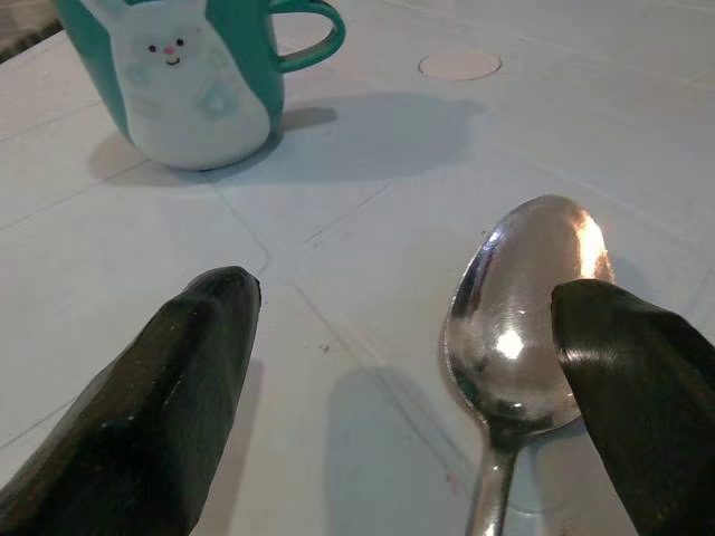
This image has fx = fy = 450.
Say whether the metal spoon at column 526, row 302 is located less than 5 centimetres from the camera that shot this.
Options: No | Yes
No
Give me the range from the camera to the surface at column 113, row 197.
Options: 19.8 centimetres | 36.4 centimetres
19.8 centimetres
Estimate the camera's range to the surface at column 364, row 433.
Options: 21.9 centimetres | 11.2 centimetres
11.2 centimetres
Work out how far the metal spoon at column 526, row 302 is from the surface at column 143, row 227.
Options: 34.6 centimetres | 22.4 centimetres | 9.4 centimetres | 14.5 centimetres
14.5 centimetres
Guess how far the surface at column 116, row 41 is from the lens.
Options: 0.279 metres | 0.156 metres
0.156 metres
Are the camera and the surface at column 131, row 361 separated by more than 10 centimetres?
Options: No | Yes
No
